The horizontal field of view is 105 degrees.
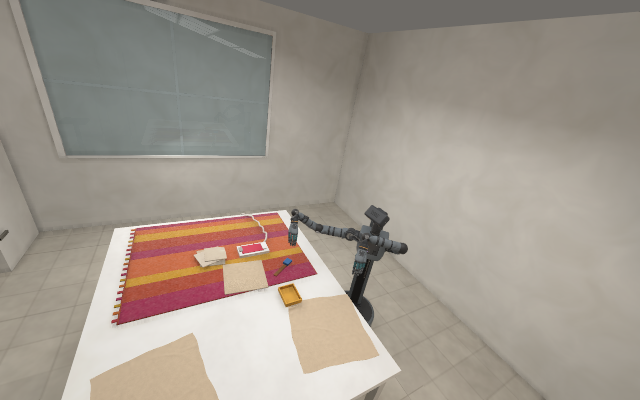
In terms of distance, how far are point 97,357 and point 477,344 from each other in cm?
310.2

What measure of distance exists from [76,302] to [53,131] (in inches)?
70.24

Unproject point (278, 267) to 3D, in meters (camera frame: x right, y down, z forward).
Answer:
(-0.337, 0.547, 2.017)

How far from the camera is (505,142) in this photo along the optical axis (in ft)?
7.432

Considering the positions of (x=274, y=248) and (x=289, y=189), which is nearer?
(x=274, y=248)

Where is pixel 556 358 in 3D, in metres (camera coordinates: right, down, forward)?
(1.969, 1.319, 2.071)

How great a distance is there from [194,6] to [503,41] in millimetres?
3101

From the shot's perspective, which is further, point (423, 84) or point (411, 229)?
point (411, 229)

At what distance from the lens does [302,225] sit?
4013 millimetres

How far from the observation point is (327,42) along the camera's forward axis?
3.491 metres

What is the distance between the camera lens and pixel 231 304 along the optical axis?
1.656 metres

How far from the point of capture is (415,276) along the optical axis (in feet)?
10.844

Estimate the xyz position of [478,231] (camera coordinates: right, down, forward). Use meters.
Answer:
(1.619, 0.322, 2.541)

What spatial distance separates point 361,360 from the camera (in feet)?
4.788

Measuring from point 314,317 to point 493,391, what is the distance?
6.008 feet

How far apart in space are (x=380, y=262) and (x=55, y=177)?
159.77 inches

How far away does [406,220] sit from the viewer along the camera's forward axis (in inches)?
132.34

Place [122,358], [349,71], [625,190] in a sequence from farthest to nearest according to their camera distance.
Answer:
[349,71], [625,190], [122,358]

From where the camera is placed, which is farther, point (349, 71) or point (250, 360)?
point (349, 71)

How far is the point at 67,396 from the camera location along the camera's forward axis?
3.634 ft

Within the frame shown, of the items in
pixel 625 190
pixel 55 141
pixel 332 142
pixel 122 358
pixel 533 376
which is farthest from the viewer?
pixel 332 142

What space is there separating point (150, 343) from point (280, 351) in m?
0.708

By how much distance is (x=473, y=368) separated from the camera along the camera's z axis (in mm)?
2309
